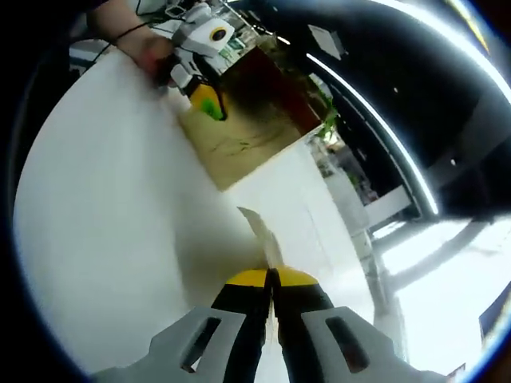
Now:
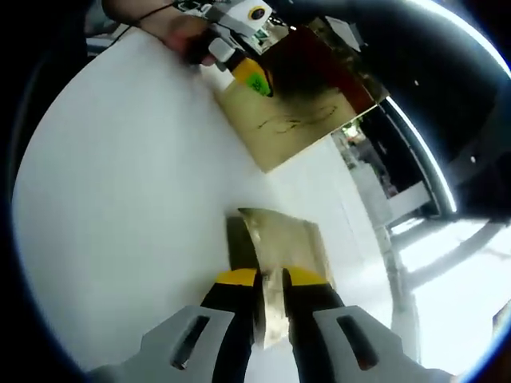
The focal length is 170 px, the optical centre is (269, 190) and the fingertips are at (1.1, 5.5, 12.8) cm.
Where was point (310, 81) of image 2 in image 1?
[263, 102]
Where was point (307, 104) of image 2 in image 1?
[259, 125]
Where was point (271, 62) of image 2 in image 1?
[227, 84]
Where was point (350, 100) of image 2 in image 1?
[297, 120]
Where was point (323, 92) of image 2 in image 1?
[274, 113]
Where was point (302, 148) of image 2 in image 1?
[253, 168]
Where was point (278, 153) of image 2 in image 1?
[231, 174]
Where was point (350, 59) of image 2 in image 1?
[302, 78]
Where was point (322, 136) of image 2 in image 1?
[271, 156]
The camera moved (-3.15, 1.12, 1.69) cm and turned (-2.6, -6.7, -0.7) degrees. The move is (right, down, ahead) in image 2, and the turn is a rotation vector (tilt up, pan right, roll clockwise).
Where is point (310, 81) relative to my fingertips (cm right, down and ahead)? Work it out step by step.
In image 1: (263, 102)
Lens distortion: too large to triangulate
Estimated depth ≈ 14.4 cm
Right of the camera ≈ 4.3 cm
Down from the camera ≈ -11.2 cm
From the fingertips = (right, down, depth) − fingertips = (4.3, -11.2, 14.4) − (1.1, 5.5, 12.8) = (3.2, -16.7, 1.6) cm
Between the fingers? no
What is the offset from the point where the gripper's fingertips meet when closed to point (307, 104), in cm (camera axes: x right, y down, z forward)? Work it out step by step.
In image 1: (259, 125)
Lens distortion: too large to triangulate
Estimated depth ≈ 15.6 cm
Right of the camera ≈ 4.0 cm
Down from the camera ≈ -8.9 cm
From the fingertips = (right, down, depth) − fingertips = (4.0, -8.9, 15.6) − (1.1, 5.5, 12.8) = (2.9, -14.4, 2.8) cm
Between the fingers? no
